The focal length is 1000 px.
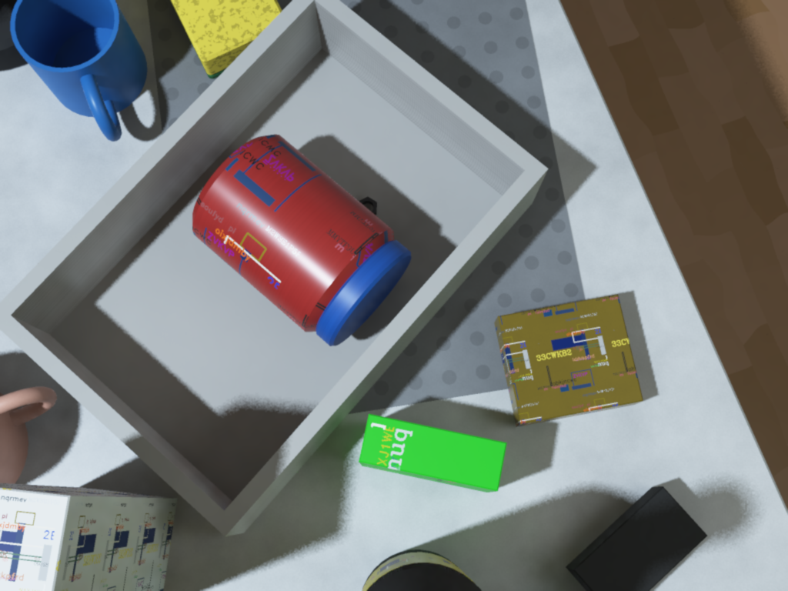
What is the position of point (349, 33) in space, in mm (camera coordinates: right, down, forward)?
(-29, -173, 662)

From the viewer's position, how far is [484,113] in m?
0.722

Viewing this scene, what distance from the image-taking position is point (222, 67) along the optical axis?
0.716m

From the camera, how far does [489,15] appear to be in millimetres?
737

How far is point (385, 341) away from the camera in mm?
612

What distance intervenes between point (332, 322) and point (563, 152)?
8.75 inches

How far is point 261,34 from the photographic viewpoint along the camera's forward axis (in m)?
0.653

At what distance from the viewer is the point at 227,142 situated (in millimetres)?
707

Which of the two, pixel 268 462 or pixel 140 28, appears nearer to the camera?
pixel 268 462

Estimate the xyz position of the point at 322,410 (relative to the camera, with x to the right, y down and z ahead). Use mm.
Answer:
(-43, 69, 603)

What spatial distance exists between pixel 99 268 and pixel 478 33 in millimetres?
318

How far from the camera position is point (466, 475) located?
23.60 inches

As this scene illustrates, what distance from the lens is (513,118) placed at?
2.365 feet

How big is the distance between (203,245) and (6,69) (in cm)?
19.7

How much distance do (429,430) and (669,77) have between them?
94.1cm

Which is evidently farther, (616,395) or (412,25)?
(412,25)

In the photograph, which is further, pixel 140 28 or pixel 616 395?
pixel 140 28

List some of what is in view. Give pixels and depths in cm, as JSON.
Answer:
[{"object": "jar", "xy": [298, 238], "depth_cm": 61.0}, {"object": "mug", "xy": [75, 45], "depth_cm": 72.9}]
